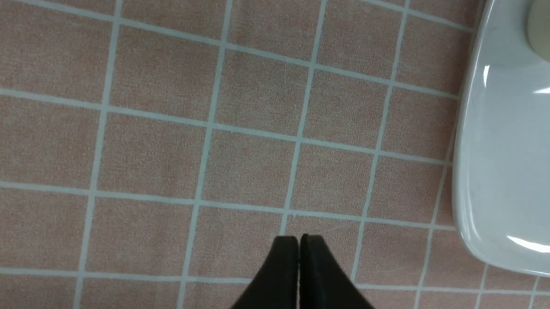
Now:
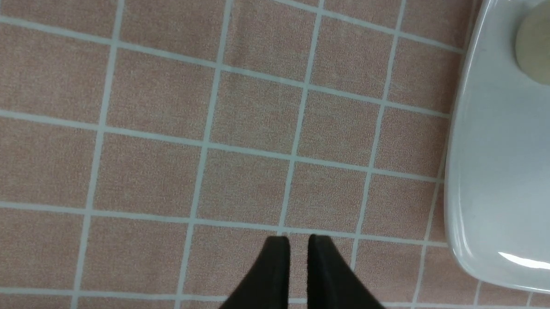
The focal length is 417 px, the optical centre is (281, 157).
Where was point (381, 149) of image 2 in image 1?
[389, 130]
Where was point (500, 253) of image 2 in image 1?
[508, 236]
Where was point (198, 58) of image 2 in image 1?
[202, 36]
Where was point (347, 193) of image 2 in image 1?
[353, 175]
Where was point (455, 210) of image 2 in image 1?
[463, 193]
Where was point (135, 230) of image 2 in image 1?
[140, 211]
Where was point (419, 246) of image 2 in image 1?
[426, 230]
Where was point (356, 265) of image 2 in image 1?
[362, 248]
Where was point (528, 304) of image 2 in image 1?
[535, 288]
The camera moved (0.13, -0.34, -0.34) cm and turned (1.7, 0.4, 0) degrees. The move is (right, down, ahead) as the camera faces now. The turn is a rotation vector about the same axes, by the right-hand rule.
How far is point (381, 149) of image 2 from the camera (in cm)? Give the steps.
Match in image 1: (389, 130)
Lens distortion: small
With the camera's turn undone = (389, 130) rotated by (-1.7, -0.4, 0) degrees = (386, 142)
Shift in y = 142 - 149 = -7 px, too small to triangulate
Estimated depth ≈ 24.3 cm
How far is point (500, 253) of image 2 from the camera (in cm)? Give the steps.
Match in image 1: (508, 236)
Lens distortion: small
With the camera's turn undone = (508, 236) rotated by (-1.7, -0.4, 0) degrees = (506, 249)
Shift in x = 506 - 500 = 6 px, too small to triangulate
Estimated depth ≈ 27.4 cm
